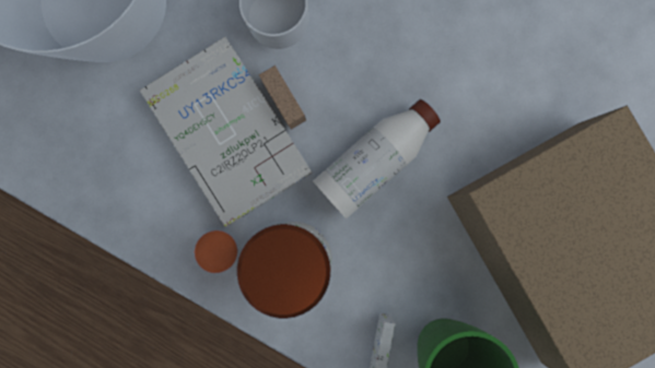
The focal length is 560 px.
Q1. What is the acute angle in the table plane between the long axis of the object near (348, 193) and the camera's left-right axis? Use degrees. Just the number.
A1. 42

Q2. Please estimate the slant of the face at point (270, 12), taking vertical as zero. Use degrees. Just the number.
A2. 90

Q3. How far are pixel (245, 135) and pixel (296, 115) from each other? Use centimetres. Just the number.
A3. 5.5

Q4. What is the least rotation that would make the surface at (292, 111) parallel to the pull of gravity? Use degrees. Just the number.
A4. 90

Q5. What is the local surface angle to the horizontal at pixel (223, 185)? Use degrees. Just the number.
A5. 0

